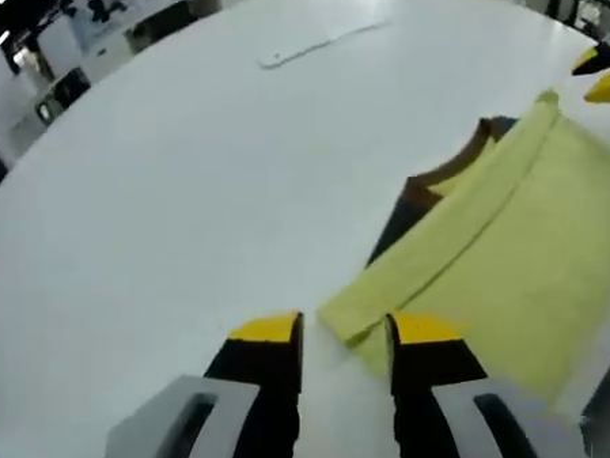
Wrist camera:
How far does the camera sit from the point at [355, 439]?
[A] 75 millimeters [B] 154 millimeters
[B]
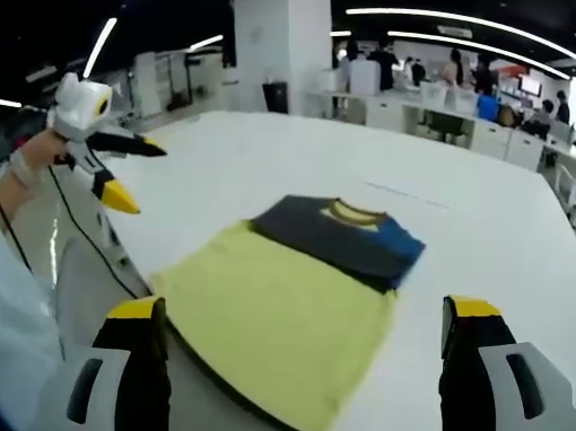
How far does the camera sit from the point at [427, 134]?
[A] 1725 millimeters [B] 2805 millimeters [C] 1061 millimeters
[B]
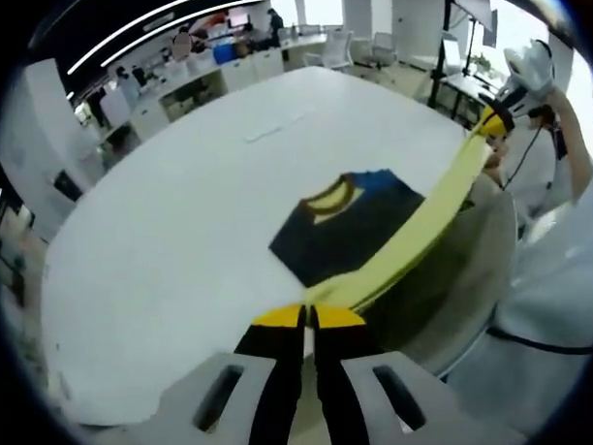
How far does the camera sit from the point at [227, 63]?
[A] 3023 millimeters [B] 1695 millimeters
[B]
